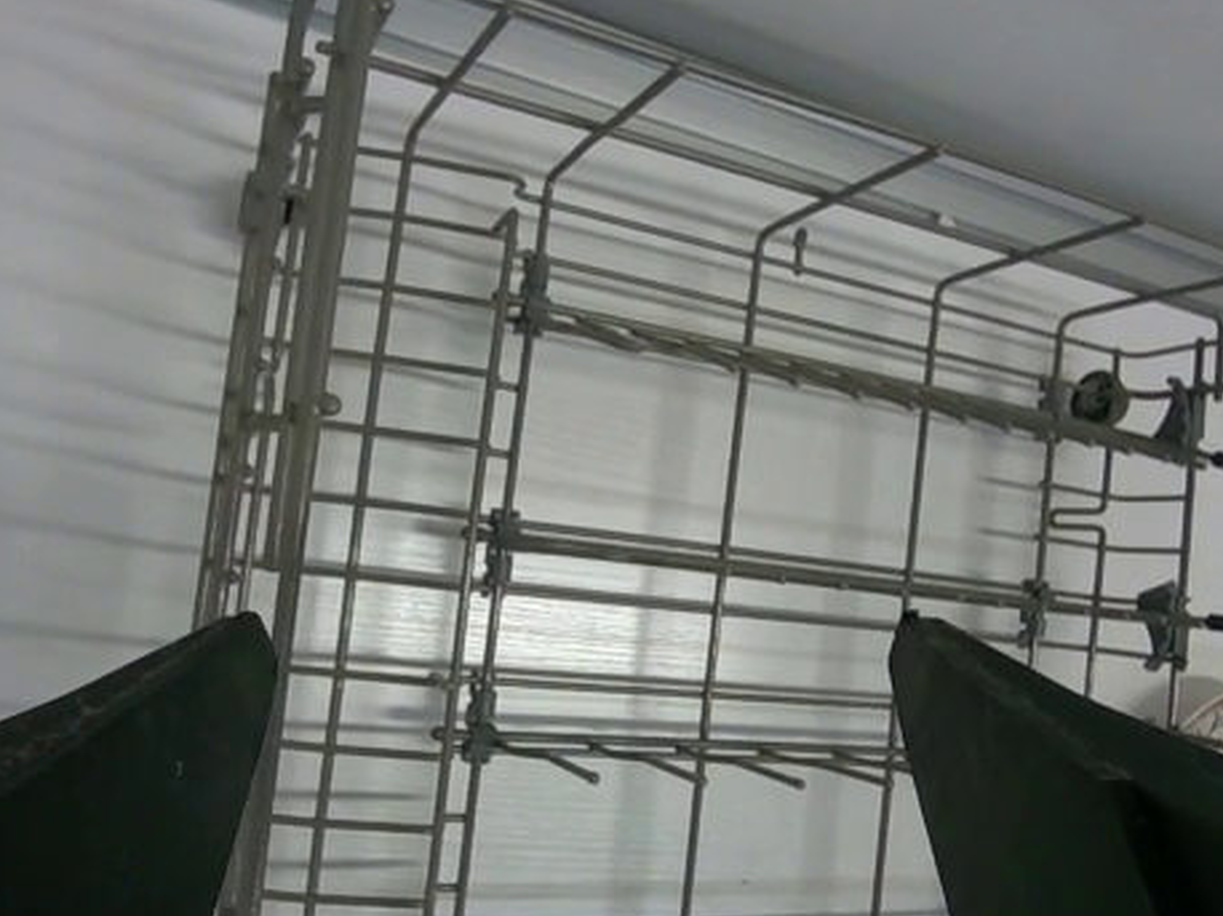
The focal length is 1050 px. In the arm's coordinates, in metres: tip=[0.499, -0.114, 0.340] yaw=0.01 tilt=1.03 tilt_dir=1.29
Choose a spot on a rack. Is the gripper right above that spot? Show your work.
Rack: pixel (556, 249)
Going straight down, the gripper lands at: (280, 614)
Gap right in the image ~ 0.121 m
Gap up in the image ~ 0.172 m
Image right, in the arm's axes = (cos(yaw), sin(yaw)) = (cos(0.01), sin(0.01)) = (1.000, 0.010)
Image up, in the arm's axes = (-sin(yaw), cos(yaw)) = (-0.010, 1.000)
Move = gap right * image right + gap up * image up = 0.121 * (1.000, 0.010) + 0.172 * (-0.010, 1.000) = (0.119, 0.173) m
Goal = tip + move = (0.499, -0.114) + (0.119, 0.173) = (0.618, 0.059) m
Length of the move = sqrt(0.119**2 + 0.173**2) = 0.210 m
Lined up (within 0.02 m)? 0.210 >= 0.02, so no
